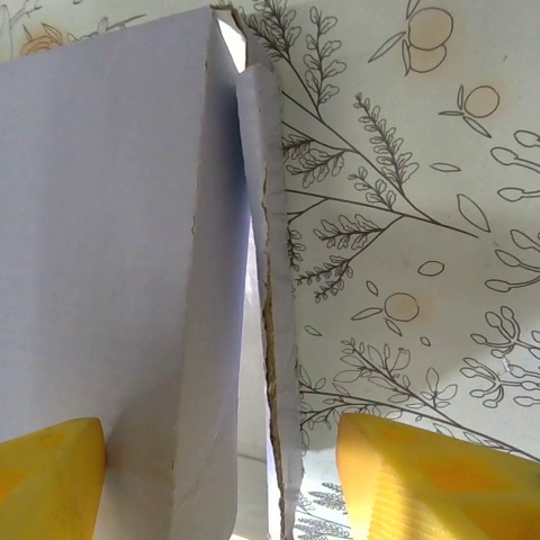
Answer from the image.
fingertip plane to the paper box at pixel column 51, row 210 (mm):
37
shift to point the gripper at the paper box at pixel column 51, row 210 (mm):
42 to the left, 39 up
